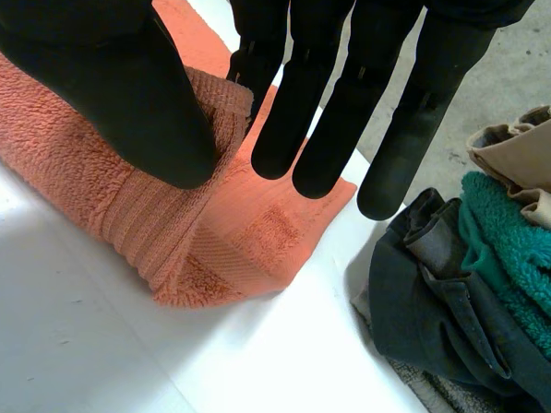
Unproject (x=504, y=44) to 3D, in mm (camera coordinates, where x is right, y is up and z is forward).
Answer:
(321, 227, 513)

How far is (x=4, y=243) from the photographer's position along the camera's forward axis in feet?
0.408

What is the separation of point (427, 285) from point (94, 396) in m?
0.183

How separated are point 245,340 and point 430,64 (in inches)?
5.52

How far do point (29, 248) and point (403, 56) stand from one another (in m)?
0.577

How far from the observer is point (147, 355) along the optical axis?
137 millimetres

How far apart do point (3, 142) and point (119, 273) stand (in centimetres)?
6.6

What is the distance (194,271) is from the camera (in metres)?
0.175

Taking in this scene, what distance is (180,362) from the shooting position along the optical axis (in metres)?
0.145

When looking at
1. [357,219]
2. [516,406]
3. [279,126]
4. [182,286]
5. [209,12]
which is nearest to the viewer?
[279,126]

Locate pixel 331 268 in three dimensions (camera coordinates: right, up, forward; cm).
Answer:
(4.3, -4.7, 27.7)

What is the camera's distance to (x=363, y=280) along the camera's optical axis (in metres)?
0.302

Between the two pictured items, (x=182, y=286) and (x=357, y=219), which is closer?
(x=182, y=286)

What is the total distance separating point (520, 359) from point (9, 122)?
253mm

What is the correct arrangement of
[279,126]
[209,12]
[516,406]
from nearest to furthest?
[279,126] < [516,406] < [209,12]

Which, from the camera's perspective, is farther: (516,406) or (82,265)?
(516,406)

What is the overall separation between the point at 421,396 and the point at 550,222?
0.470 feet

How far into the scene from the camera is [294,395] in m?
0.176

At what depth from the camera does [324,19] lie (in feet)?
0.382

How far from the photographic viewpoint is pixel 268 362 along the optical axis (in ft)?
0.581

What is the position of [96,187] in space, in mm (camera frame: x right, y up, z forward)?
(-67, 7, 134)

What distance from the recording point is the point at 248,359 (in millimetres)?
170

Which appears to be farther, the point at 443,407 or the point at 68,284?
the point at 443,407
